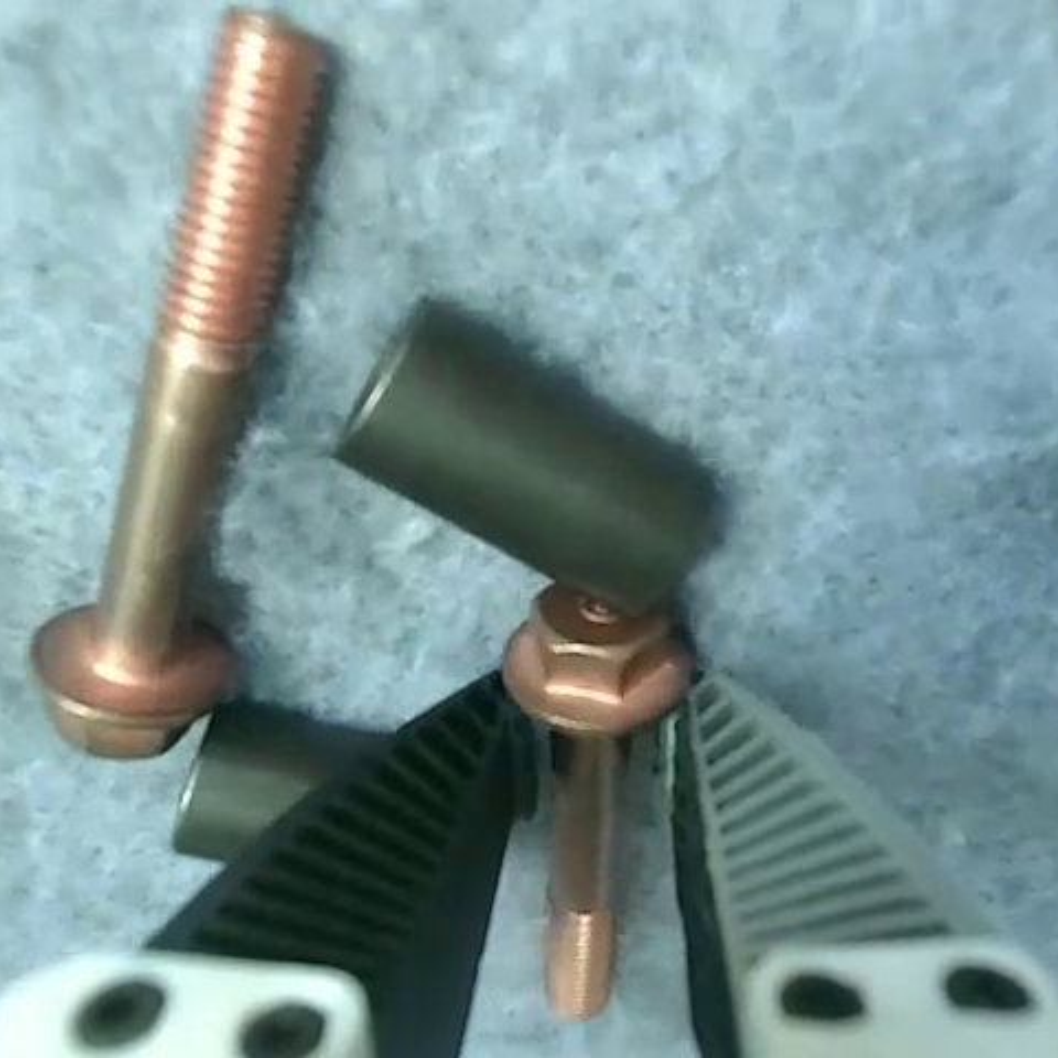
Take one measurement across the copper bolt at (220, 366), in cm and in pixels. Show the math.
True size: about 7.4 cm
Endpoints: (102, 755), (319, 44)
Apparent size = sqrt((319 - 102)^2 + (755 - 44)^2) = 743 px
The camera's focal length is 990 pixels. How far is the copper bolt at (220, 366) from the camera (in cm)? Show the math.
Depth = focal length * true size / apparent size = 990 * 7.4 / 743 = 9.9 cm
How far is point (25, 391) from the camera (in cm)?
10.2
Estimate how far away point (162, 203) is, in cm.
9.3
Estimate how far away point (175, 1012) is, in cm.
7.1
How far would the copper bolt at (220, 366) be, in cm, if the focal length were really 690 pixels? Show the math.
Depth = focal length * true size / apparent size = 690 * 7.4 / 743 = 6.9 cm
